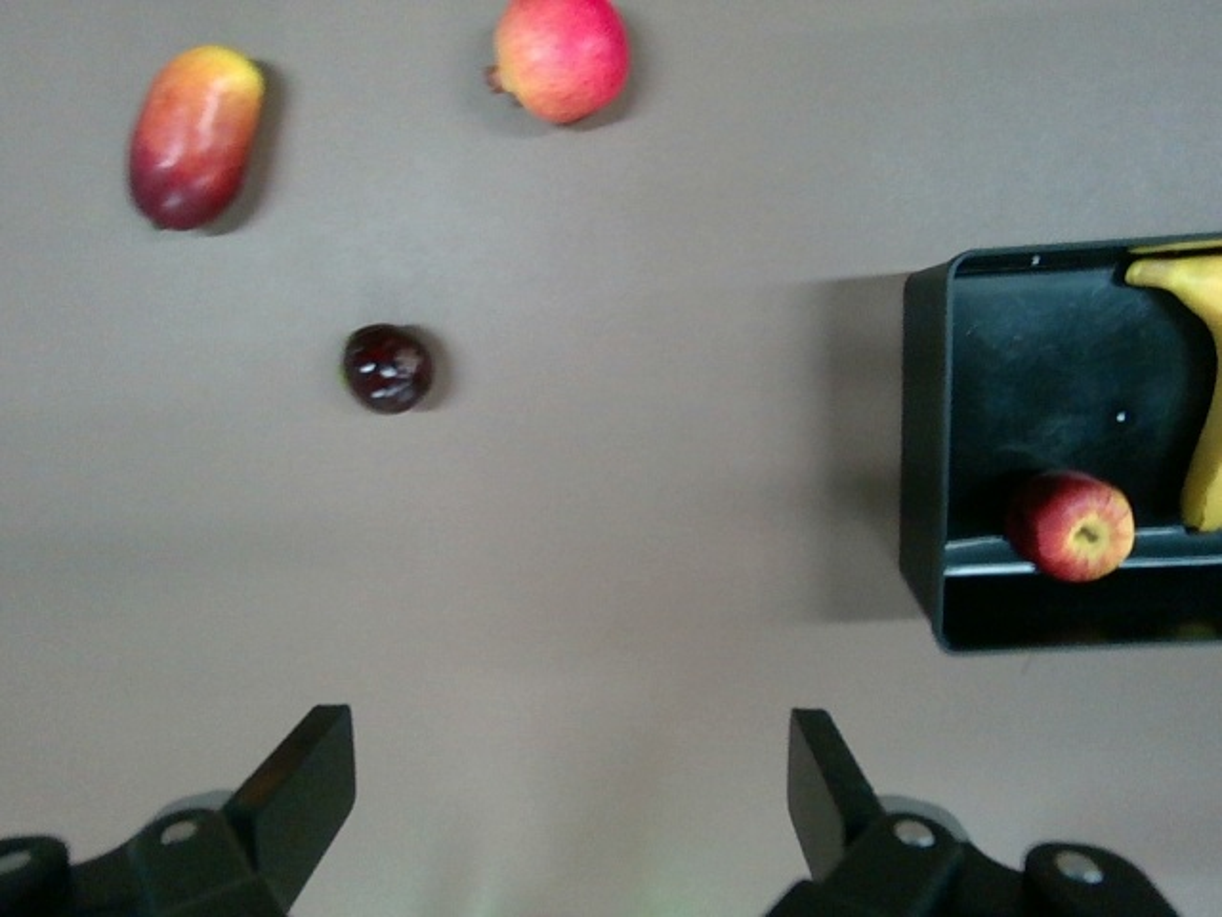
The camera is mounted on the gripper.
- Grasp planning: width of the small dark red fruit seen at (388,362), in millimetres? Just the number.
= 58
- What's the camera depth reading for the banana, in millimetres? Just the number.
= 468
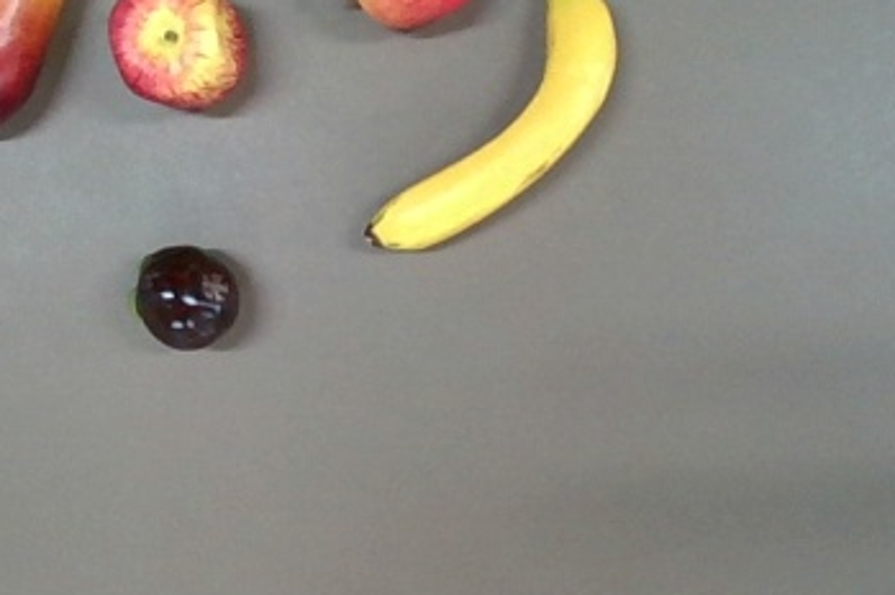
- What's the camera depth reading for the banana, in millimetres? Just the number.
= 553
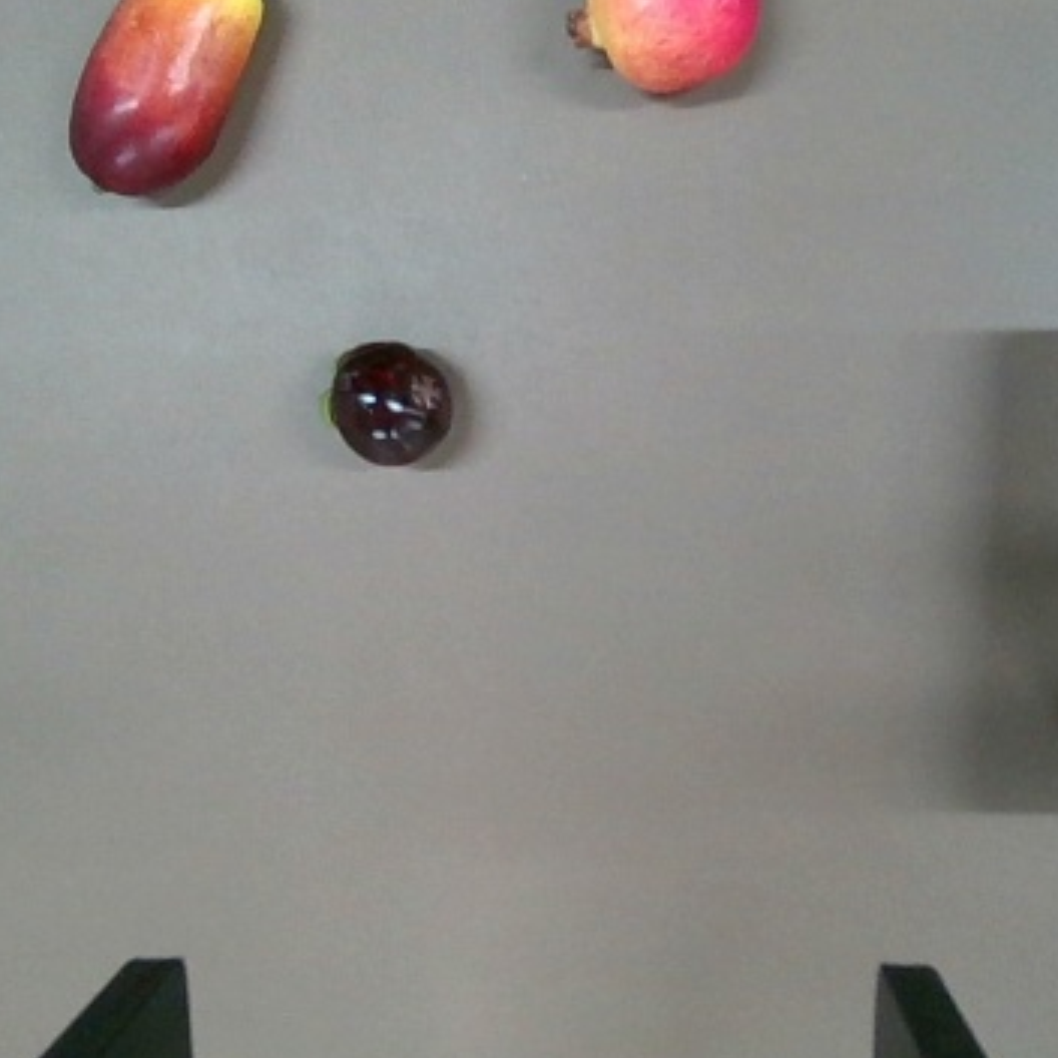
- What's the camera depth reading for the round red pomegranate seen at (671,13), in millimetres? Just the number.
= 504
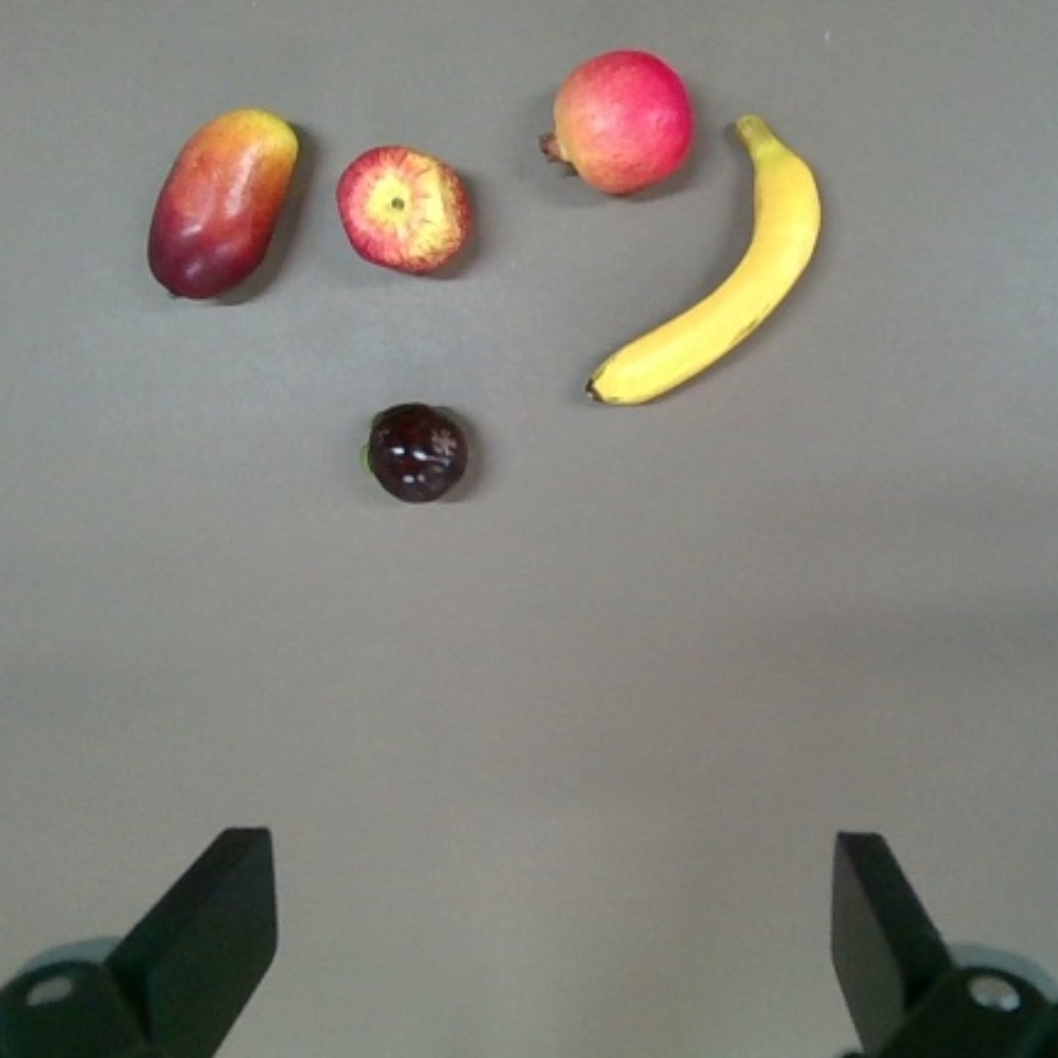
- What's the camera depth reading for the banana, in millimetres? Just the number.
= 558
